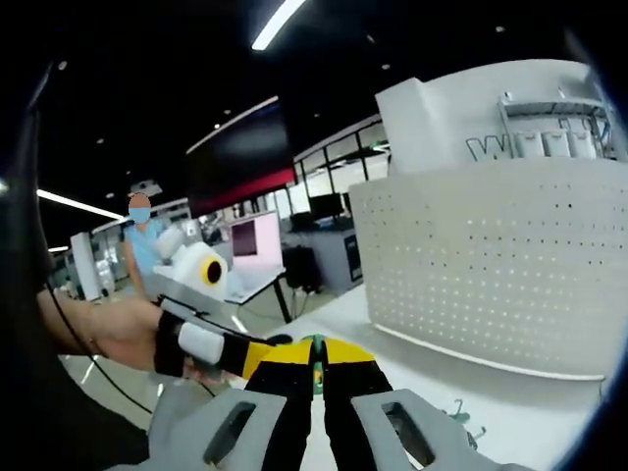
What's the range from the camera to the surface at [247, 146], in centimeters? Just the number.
67.8
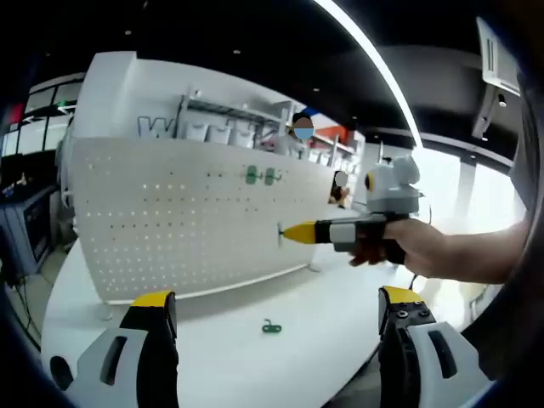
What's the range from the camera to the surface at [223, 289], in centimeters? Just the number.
44.9
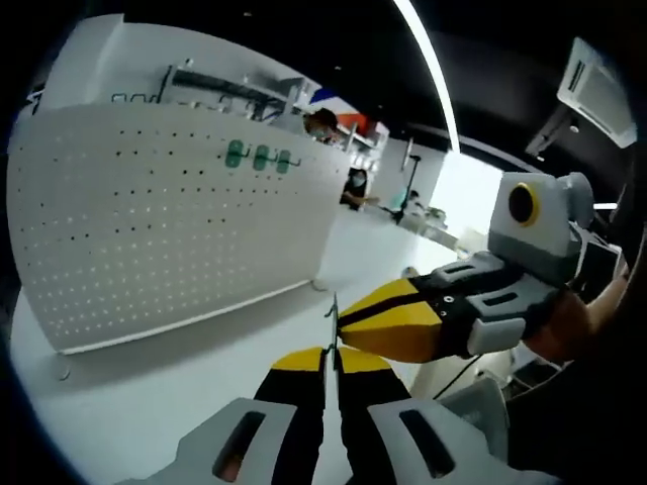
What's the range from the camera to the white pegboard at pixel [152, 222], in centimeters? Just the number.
22.5
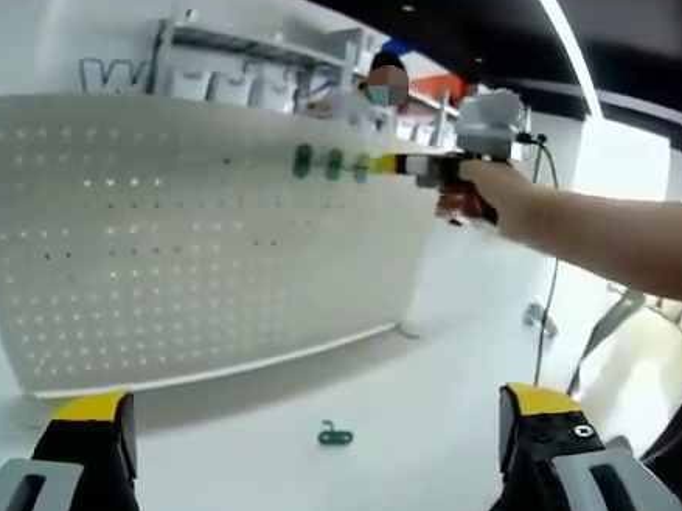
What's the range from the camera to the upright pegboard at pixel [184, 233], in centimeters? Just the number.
34.2
